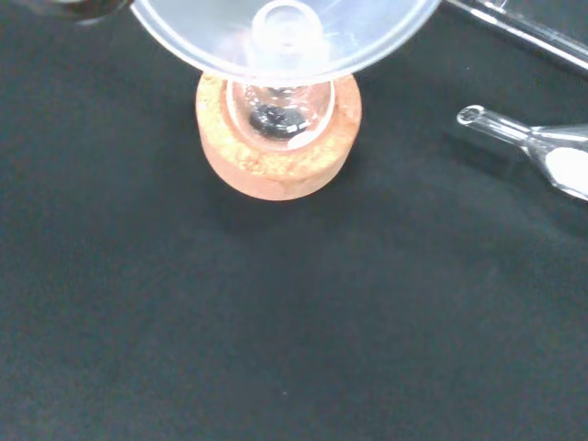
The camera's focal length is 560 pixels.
From the look of it, the round-bottom flask @ column 280, row 109 is 10 inches from the camera.
Measured point to point, the round-bottom flask @ column 280, row 109 and point column 36, row 76 are 5 inches apart.
The range from the camera to point column 285, row 250 is 11 inches.
The camera sees point column 480, row 182 at a depth of 12 inches.
